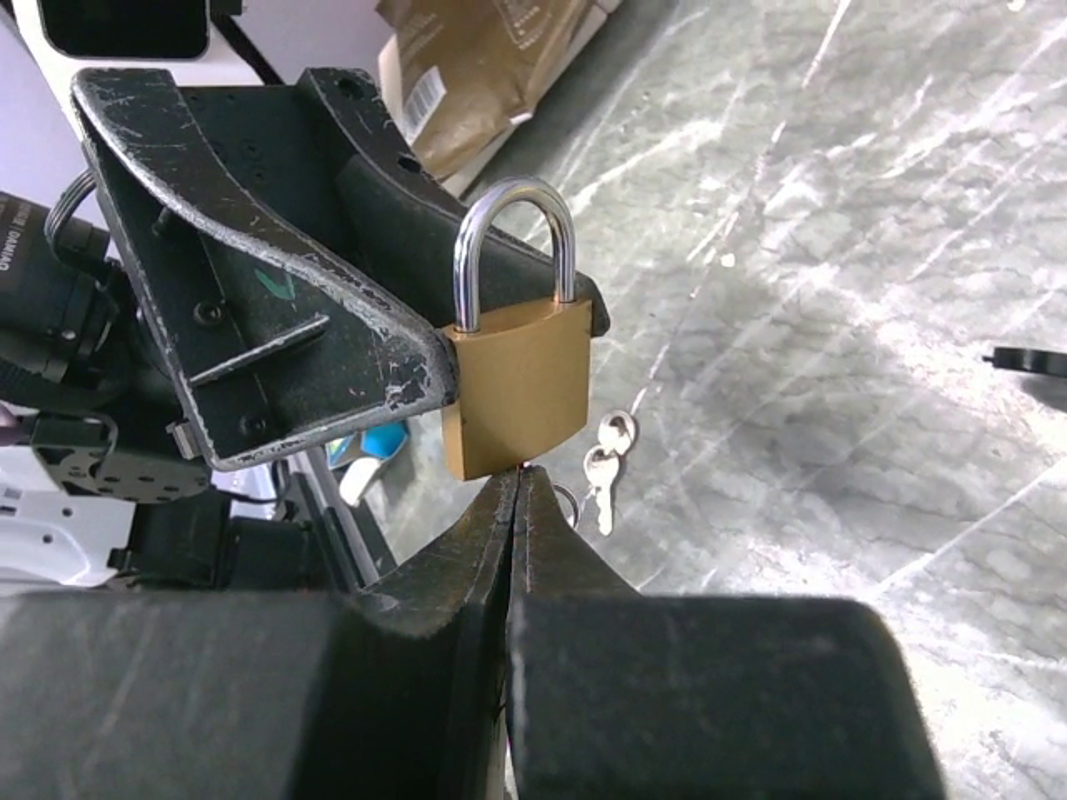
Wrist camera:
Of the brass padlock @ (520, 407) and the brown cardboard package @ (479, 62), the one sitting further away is the brown cardboard package.
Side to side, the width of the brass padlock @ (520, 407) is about 3.1 cm.
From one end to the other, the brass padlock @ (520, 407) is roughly 5.6 cm.
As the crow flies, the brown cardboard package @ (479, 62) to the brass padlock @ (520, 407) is 34.5 cm.
